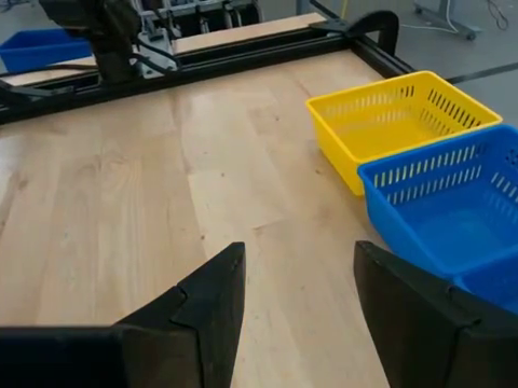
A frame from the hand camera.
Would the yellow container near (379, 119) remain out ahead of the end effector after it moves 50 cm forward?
Nope
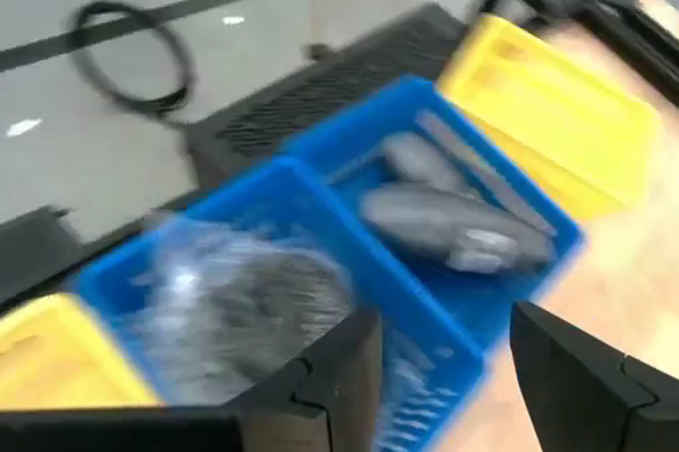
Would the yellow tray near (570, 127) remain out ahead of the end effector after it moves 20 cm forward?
Yep
